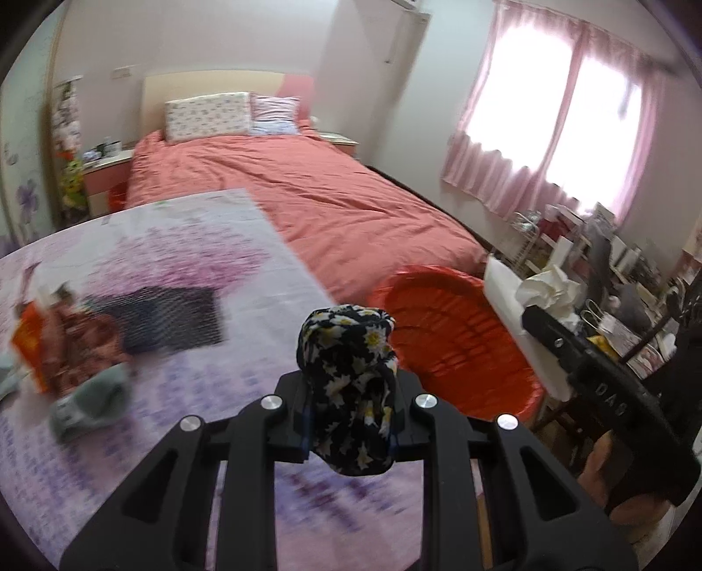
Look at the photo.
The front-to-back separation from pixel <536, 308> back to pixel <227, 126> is 141.7 cm.
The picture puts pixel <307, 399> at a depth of 8.0 cm.
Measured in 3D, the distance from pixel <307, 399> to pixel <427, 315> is 41.3 cm.
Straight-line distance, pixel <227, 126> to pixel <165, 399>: 201.5 cm.
